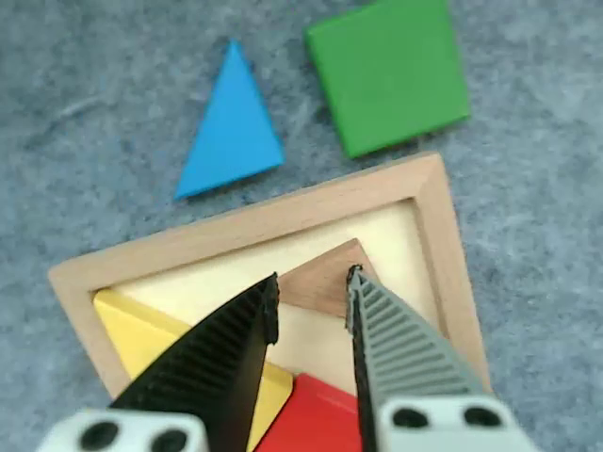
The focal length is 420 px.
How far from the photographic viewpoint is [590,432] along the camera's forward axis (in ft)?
0.504

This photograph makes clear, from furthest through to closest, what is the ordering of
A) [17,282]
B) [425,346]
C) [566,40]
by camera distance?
[17,282] → [566,40] → [425,346]

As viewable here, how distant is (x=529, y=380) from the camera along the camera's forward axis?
5.82 inches

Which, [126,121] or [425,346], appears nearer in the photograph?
[425,346]

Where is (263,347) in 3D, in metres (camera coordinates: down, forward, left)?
(0.033, 0.117, 0.010)

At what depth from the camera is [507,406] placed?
0.151 metres

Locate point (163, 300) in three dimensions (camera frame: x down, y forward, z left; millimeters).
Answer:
(24, 138, 45)

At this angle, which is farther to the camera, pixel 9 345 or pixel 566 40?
pixel 9 345

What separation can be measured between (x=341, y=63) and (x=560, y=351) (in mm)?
119

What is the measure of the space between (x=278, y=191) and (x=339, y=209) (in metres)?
0.020

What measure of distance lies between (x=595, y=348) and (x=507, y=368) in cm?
3.0

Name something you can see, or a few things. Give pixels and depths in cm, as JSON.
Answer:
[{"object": "blue triangle", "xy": [231, 129], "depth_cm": 11.5}, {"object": "brown triangle", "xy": [327, 288], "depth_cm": 13.2}, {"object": "tray", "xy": [245, 223], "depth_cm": 12.3}, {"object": "green square", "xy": [387, 72], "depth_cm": 10.9}]

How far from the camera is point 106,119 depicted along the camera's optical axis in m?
0.123

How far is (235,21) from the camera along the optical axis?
115mm

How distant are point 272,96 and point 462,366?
0.084 meters

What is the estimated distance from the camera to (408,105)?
11.1 cm

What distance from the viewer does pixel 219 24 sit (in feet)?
0.378

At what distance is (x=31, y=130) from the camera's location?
12.5 cm
